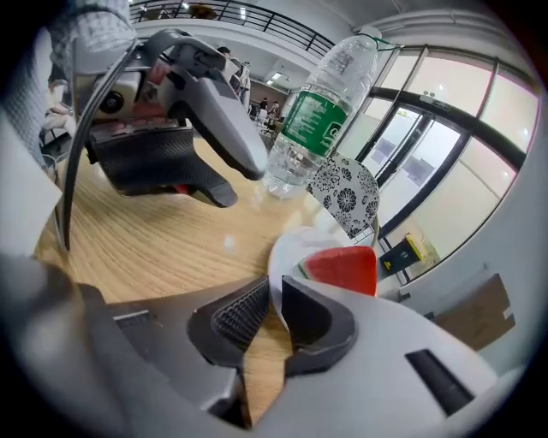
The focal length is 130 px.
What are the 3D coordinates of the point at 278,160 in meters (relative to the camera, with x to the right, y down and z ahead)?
(0.008, -0.080, 0.181)

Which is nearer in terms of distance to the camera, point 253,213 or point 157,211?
point 157,211

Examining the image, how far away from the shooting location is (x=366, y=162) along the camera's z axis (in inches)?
92.15

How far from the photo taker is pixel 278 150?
0.175 m

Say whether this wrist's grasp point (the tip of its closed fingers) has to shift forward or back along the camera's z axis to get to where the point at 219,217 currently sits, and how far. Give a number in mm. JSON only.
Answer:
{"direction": "forward", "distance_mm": 33}

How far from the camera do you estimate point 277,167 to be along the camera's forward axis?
0.185 m

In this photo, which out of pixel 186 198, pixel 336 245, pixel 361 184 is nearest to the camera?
pixel 186 198

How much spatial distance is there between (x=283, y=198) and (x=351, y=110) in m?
0.160

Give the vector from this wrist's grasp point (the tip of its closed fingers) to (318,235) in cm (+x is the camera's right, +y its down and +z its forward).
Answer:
(6.1, -2.8, 4.6)

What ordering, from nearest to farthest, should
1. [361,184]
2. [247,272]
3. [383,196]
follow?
[247,272], [361,184], [383,196]

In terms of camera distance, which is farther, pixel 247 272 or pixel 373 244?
pixel 373 244

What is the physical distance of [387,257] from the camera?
139.6cm

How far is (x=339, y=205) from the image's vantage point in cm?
49.8

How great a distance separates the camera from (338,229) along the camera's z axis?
231 millimetres

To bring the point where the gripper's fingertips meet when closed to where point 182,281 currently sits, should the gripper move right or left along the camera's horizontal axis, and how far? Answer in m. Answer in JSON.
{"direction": "left", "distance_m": 0.062}

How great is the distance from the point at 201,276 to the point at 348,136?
4046mm

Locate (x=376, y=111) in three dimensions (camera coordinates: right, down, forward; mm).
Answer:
(2390, -2410, 2036)

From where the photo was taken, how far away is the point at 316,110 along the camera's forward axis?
0.406ft

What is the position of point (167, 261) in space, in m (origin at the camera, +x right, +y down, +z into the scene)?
(-0.086, 0.038, 0.084)

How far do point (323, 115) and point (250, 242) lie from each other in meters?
0.169

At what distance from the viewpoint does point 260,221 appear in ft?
0.535

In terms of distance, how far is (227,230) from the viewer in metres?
0.132

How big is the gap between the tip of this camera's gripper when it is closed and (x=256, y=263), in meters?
0.017

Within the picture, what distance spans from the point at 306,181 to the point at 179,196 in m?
0.181

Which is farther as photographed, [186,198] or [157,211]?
[186,198]

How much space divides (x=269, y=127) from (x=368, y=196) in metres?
4.832

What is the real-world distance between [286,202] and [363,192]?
0.387 metres
